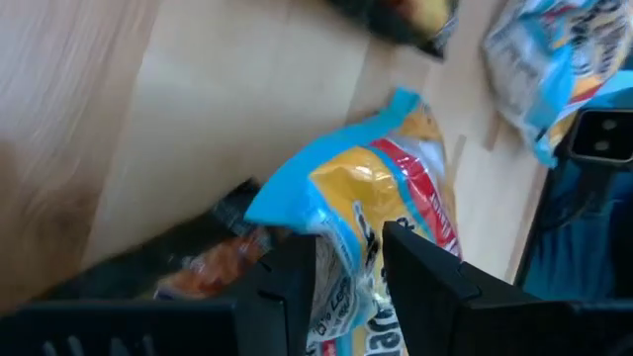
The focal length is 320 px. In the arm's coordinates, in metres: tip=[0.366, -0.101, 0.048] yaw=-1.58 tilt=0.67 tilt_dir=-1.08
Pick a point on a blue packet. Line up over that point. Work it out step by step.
Blue packet: pixel (381, 188)
Spot straight below the gripper: (348, 237)
Gap right in the picture ≈ 0.010 m
Gap up in the picture ≈ 0.017 m
Picture right, in the arm's axes = (cos(yaw), sin(yaw)) = (cos(-1.58), sin(-1.58)) = (-0.009, -1.000)
Picture up, in the arm's axes = (-sin(yaw), cos(yaw)) = (1.000, -0.009)
Move = gap right × picture right + gap up × picture up = 0.010 × (-0.009, -1.000) + 0.017 × (1.000, -0.009) = (0.017, -0.010) m
Goal = tip + move = (0.366, -0.101) + (0.017, -0.010) = (0.383, -0.111) m
Distance to move = √(0.017² + (-0.010)²) = 0.01972 m
Lined up already (within 0.02 m)? 0.01972 < 0.02, so yes
